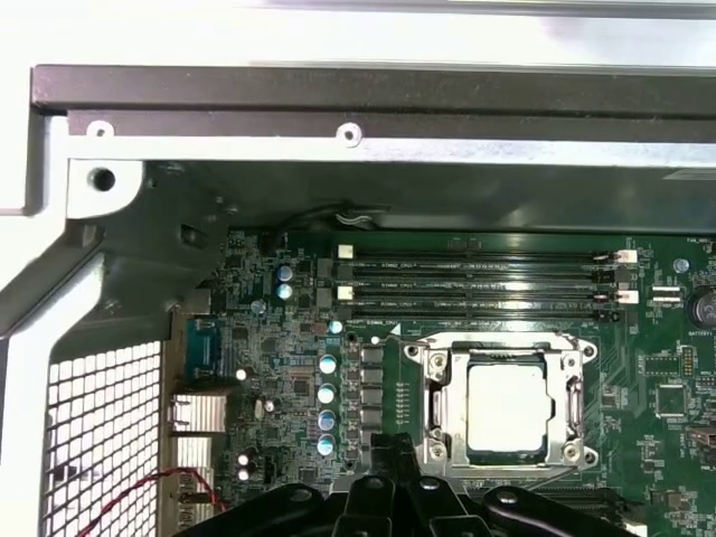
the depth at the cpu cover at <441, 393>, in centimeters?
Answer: 22.6
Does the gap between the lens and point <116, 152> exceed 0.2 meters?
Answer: No
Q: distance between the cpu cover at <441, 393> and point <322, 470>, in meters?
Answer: 0.074
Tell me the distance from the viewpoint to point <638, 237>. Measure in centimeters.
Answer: 24.1
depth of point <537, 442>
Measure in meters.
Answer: 0.225
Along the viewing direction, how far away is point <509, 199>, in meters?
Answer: 0.179
